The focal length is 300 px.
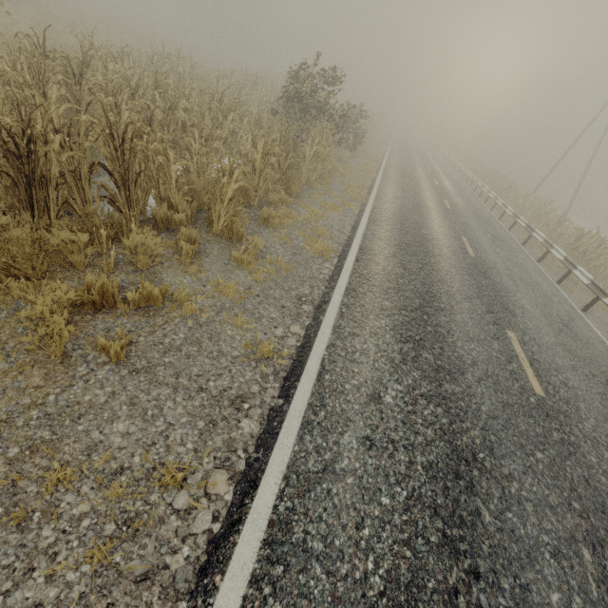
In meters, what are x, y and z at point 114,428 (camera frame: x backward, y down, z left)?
(-2.75, 1.13, 1.72)

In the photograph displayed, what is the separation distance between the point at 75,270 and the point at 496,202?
22.4 metres

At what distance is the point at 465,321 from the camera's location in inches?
238

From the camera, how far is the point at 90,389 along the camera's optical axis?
2.94 m

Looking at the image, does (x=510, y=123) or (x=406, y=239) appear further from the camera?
(x=510, y=123)

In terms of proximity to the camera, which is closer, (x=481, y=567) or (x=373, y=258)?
(x=481, y=567)

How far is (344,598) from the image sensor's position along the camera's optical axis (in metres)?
2.21

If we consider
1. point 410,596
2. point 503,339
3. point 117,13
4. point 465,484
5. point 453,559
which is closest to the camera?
point 410,596

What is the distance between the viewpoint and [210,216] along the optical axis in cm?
596

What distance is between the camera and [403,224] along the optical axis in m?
9.99

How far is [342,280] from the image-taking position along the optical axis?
5.91 meters

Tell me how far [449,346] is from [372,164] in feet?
51.3

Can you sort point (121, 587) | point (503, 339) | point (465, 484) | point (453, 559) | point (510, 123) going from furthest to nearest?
point (510, 123)
point (503, 339)
point (465, 484)
point (453, 559)
point (121, 587)

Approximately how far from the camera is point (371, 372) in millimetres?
4125

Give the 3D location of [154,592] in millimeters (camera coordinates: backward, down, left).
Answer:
(-2061, 1954, 1014)

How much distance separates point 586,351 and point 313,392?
7.32m

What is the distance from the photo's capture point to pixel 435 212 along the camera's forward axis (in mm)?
12836

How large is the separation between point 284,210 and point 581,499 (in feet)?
23.8

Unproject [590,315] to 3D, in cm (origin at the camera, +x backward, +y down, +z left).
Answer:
(-999, 39, -941)

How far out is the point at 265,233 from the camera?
265 inches

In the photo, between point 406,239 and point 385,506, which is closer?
point 385,506
